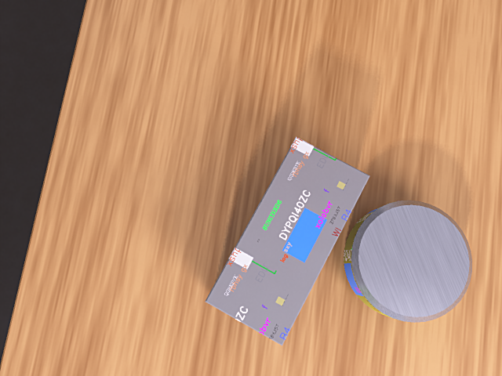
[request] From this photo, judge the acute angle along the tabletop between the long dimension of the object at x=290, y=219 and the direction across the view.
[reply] about 61°
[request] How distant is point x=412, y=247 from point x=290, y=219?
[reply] about 91 millimetres
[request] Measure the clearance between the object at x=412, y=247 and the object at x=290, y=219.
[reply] about 13 millimetres
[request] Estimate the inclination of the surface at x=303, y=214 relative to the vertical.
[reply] about 90°
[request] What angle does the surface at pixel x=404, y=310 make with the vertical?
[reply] about 89°
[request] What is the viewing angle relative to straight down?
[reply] about 10°
